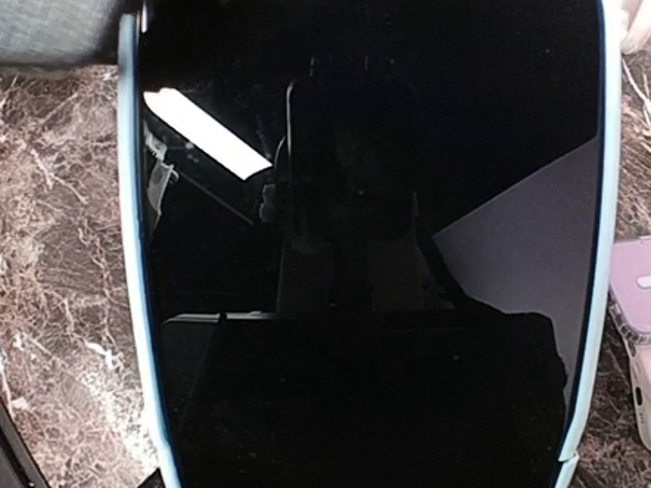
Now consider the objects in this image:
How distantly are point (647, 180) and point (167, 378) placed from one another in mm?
356

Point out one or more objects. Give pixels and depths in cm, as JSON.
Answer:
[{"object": "phone", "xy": [367, 226], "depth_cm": 7.2}]

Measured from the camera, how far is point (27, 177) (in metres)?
0.342

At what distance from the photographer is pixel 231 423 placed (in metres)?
0.079

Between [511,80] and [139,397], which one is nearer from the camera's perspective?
[511,80]

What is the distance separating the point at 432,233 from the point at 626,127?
1.142 feet

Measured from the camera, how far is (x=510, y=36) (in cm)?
6.3

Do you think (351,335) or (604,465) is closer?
(351,335)

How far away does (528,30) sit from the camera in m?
0.063

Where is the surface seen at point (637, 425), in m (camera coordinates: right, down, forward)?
(0.186, 0.111, 0.251)

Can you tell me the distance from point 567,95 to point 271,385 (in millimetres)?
63

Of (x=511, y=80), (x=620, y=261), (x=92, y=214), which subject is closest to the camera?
(x=511, y=80)

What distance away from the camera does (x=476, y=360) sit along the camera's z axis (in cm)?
7.5

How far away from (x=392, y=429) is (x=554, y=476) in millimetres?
32

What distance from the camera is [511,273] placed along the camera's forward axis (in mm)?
71

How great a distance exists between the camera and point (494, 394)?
75 millimetres

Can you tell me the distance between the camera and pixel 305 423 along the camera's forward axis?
78 millimetres

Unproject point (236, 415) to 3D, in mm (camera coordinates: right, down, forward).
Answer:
(-15, 28, 79)
